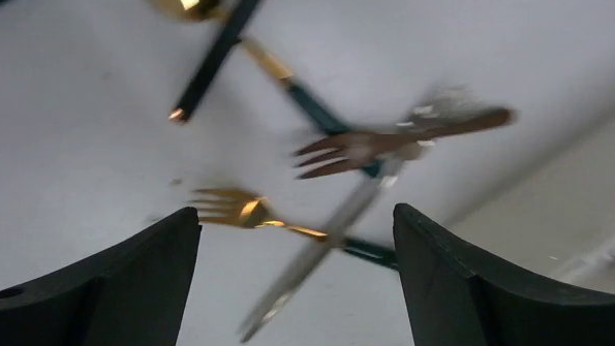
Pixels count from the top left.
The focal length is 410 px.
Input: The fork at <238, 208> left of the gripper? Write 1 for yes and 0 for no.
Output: 1
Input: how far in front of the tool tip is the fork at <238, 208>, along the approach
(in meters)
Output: approx. 0.059 m
